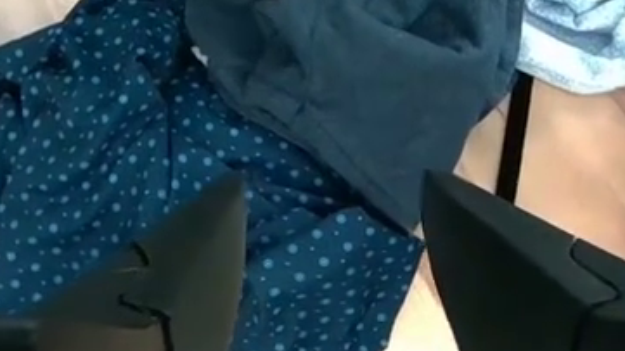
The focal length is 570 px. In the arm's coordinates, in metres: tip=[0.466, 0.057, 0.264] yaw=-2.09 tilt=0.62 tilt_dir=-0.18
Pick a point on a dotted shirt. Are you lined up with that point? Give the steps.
Dotted shirt: at (89, 177)
Where the gripper would land, going straight down: (400, 223)
Error right in the image ≈ -0.179 m
Error up in the image ≈ 0.025 m
Image right, in the arm's axes = (cos(yaw), sin(yaw)) = (cos(-2.09), sin(-2.09)) = (-0.496, -0.868)
Image up, in the arm's axes = (-sin(yaw), cos(yaw)) = (0.868, -0.496)
Move = error right · image right + error up · image up = -0.179 · (-0.496, -0.868) + 0.025 · (0.868, -0.496) = (0.110, 0.143) m
New position = tip + move = (0.466, 0.057) + (0.110, 0.143) = (0.576, 0.200) m
Length of the move = √(0.110² + 0.143²) = 0.180 m
Lined up (within 0.02 m)? 0.180 ≥ 0.02, so no
